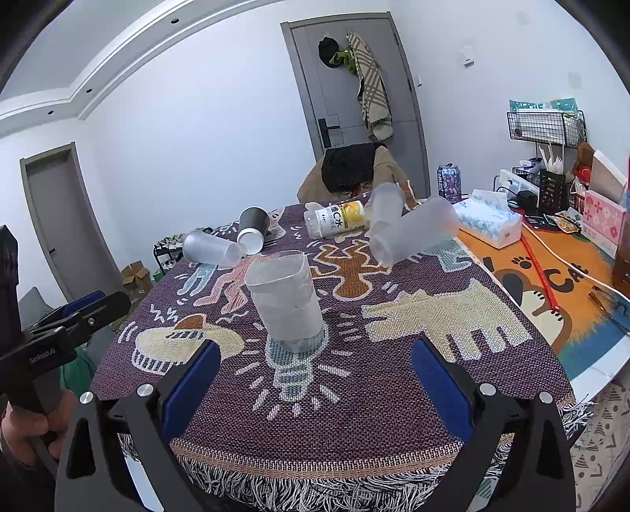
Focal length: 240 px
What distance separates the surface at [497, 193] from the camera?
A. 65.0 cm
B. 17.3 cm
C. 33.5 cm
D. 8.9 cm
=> C.
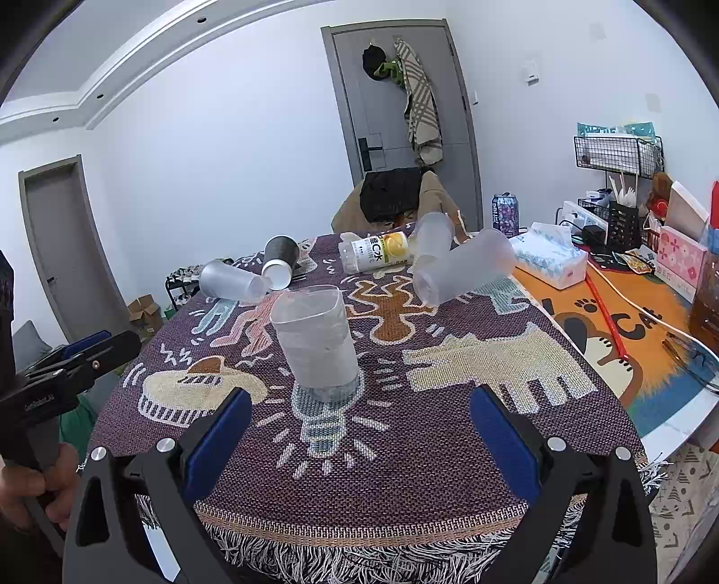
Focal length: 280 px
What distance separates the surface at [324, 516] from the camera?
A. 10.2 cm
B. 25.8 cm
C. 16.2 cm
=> C.
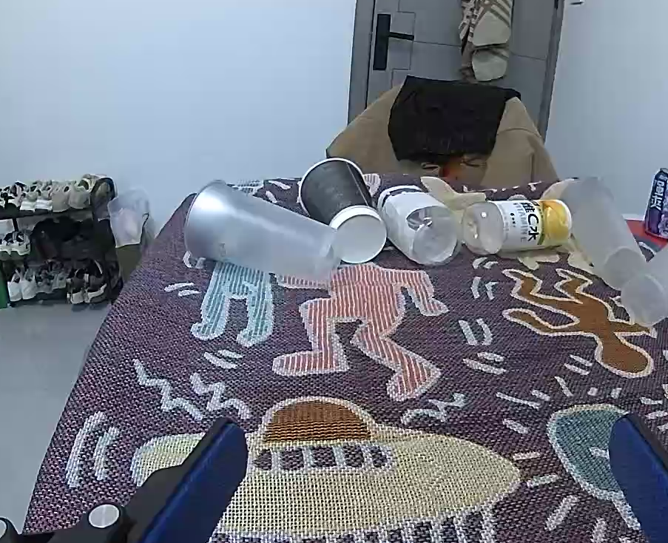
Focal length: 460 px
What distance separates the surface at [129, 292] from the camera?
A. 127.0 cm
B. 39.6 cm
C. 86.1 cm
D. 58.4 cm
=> B.
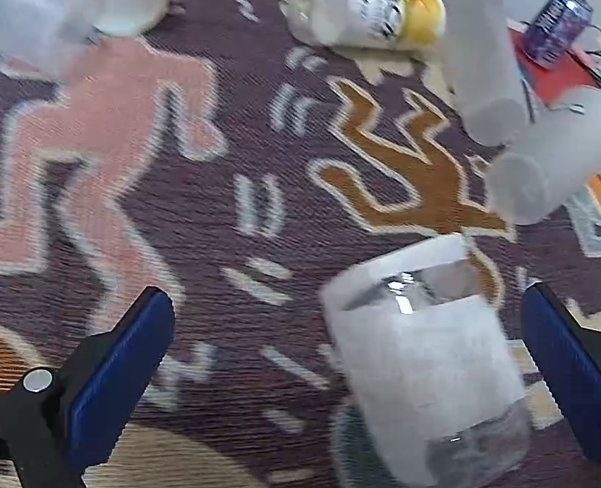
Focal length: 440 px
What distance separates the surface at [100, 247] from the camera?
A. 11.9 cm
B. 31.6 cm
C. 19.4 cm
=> C.
